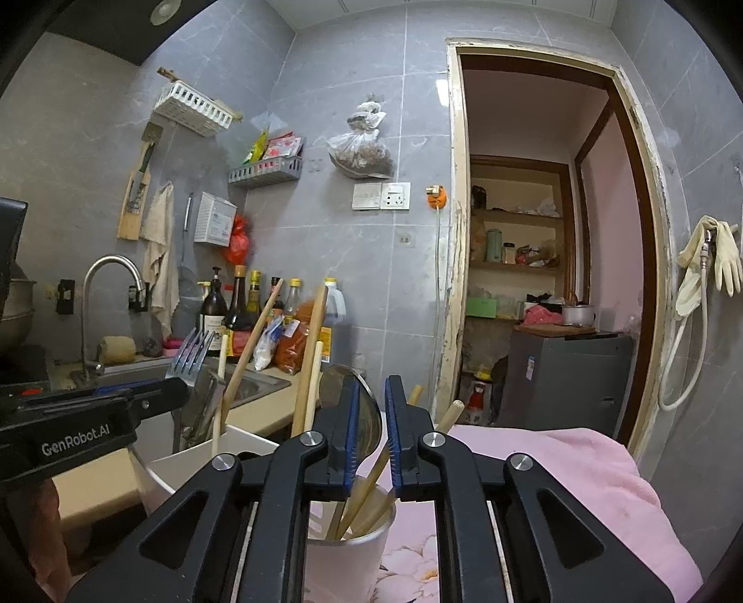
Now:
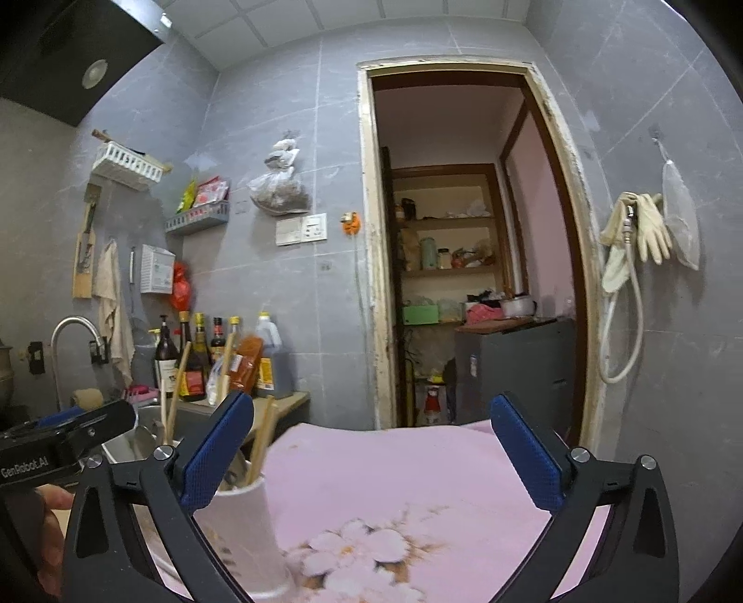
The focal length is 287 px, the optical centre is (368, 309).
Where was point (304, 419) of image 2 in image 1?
hidden
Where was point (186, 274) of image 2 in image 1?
[246, 228]
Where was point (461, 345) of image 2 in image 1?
[516, 345]
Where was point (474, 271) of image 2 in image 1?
[536, 271]
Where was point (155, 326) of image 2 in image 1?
[205, 278]
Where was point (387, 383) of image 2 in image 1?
[451, 372]
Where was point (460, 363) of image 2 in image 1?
[512, 363]
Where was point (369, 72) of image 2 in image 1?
[459, 49]
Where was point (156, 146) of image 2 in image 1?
[225, 93]
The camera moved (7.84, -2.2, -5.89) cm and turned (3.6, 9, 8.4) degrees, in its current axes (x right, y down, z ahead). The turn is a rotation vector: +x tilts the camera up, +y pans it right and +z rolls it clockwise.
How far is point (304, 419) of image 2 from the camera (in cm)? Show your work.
Match in image 1: hidden, so can't triangulate
Depth by eye: about 84.5 cm
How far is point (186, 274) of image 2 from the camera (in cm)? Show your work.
Match in image 1: (246, 228)
Lens distortion: too large to triangulate
Depth by eye: about 94.3 cm
